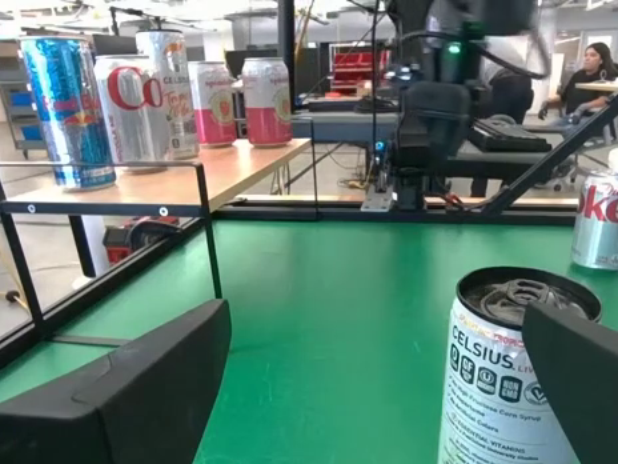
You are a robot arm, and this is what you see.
Tell me the up/down offset of the tall can at [59, 60] relative to the end effector's line of sight in the wrist image.
a) up by 7.8cm b) down by 7.8cm
-> a) up by 7.8cm
Forward gap along the gripper's pointing direction between gripper tips and the silver cola can at [127, 75]?
a) 37.5cm b) 61.4cm
-> a) 37.5cm
Test item: indicate whether the tall can at [59, 60] is located left or right of the gripper.
a) left b) right
-> a) left
Along the approach direction, how far must the gripper still advance to reach the tall can at [59, 60]?
a) 30.1cm b) 18.4cm c) 49.3cm
-> a) 30.1cm
